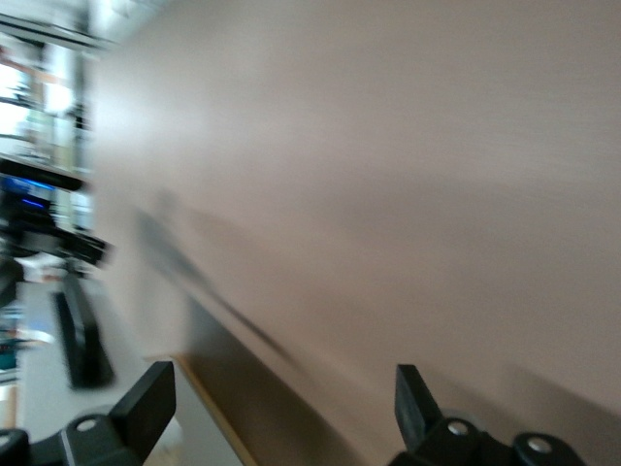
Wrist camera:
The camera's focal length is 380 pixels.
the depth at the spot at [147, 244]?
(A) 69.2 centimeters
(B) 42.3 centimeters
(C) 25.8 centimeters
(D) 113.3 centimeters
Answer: (A)
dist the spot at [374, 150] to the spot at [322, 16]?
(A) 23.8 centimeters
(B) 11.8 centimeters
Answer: (B)
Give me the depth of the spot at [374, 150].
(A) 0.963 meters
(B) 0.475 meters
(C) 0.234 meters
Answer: (C)
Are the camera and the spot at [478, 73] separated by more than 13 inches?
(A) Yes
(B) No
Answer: (B)
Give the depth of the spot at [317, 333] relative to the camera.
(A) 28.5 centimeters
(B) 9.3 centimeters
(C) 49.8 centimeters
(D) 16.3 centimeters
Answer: (A)
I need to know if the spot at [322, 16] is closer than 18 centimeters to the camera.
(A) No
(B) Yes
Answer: (A)
